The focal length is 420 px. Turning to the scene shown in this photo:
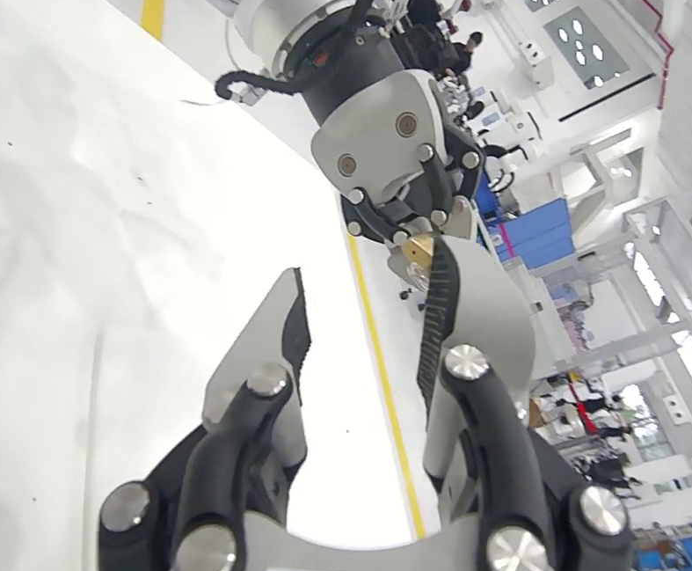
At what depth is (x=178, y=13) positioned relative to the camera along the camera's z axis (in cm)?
197.3

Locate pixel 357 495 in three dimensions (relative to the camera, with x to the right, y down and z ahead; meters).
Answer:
(0.014, 0.219, 0.438)

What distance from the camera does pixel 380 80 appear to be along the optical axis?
0.210 meters

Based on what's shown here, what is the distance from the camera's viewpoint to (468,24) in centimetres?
623.4

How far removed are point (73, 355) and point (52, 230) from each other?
0.286 feet

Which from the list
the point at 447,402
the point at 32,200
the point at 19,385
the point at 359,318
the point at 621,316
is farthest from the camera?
the point at 621,316

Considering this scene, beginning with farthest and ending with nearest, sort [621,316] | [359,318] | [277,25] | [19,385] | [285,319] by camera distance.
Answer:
[621,316], [359,318], [19,385], [277,25], [285,319]

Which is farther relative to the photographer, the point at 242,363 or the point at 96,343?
the point at 96,343

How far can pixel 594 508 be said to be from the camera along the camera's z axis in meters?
0.064

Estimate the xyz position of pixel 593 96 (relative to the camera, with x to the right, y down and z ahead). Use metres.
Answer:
(3.527, -2.680, 5.713)

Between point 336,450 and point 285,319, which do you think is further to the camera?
point 336,450

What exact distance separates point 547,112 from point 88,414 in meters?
7.053

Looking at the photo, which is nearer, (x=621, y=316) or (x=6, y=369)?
(x=6, y=369)

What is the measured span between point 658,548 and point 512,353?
6601mm

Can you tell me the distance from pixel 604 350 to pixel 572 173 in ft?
14.060

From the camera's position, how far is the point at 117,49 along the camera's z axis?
15.59 inches

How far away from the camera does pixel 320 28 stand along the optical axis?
0.664ft

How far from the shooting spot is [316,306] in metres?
0.523

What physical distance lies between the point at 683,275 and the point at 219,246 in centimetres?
376.5

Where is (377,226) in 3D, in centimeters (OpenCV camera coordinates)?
(1.8, -3.2, 22.4)

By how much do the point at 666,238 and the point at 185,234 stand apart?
3.880m

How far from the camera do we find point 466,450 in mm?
75

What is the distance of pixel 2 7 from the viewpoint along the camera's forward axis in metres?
0.301
